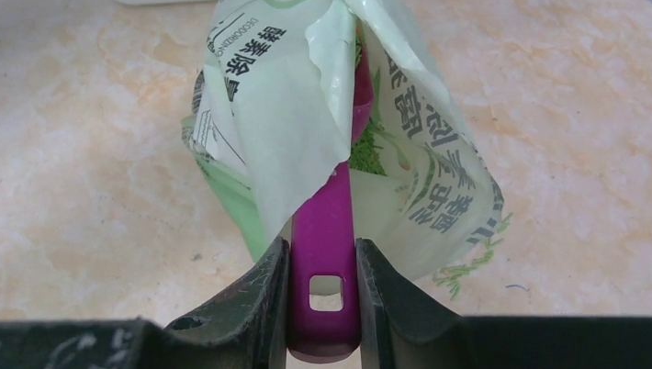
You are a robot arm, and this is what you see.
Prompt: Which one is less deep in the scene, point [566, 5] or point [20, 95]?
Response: Point [20, 95].

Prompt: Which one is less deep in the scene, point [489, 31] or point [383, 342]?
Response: Point [383, 342].

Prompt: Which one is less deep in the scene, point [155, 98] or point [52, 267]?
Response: Point [52, 267].

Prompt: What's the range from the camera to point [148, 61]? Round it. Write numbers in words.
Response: Thirty-eight centimetres.

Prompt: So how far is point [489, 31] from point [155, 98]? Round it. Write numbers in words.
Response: Thirty-three centimetres.

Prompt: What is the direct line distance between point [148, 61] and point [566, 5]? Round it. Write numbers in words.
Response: Forty-three centimetres.

